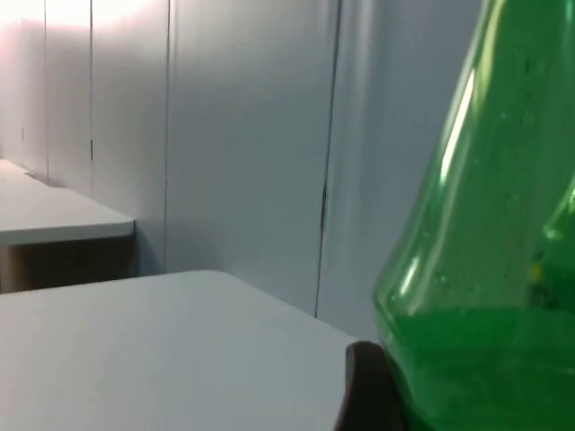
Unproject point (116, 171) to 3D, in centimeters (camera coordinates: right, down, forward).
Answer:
(-31.9, -11.3, 103.0)

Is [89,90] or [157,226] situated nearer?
[157,226]

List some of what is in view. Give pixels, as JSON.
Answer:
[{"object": "held bottle", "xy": [490, 270]}]

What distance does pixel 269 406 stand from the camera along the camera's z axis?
1.260 feet

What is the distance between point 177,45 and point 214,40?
11.2 cm

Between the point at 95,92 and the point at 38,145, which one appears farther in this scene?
the point at 38,145

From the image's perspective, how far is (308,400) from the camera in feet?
1.299

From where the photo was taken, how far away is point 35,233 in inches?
34.53

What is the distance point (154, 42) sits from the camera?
2.793 feet

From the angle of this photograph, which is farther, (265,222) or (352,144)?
(265,222)

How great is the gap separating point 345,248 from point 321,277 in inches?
2.03

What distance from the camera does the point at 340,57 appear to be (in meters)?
0.500

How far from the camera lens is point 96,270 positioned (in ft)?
3.380

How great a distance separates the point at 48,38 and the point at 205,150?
863 mm

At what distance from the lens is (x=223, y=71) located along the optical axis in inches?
26.83

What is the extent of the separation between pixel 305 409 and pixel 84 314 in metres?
0.266

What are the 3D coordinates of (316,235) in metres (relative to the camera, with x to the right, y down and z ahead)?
(0.030, 0.004, 0.542)

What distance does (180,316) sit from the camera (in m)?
0.547
